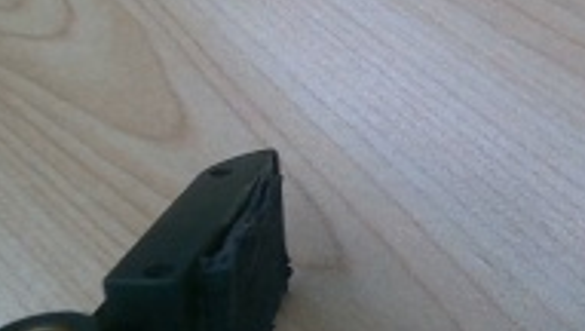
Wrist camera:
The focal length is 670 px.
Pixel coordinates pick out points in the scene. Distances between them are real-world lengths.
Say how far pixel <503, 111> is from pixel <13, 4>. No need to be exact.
The estimated distance from pixel <13, 4> to pixel <503, 111> is 10cm.
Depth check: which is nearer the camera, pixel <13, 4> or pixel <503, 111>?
Of pixel <503, 111> and pixel <13, 4>, the one nearer the lens is pixel <503, 111>.
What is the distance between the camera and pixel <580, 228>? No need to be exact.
The picture puts pixel <580, 228> at a depth of 11cm.
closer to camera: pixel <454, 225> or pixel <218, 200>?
Measured from the camera, the closer of pixel <454, 225> and pixel <218, 200> is pixel <218, 200>.
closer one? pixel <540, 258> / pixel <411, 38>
Of pixel <540, 258> and pixel <411, 38>, the lower depth value goes to pixel <540, 258>.
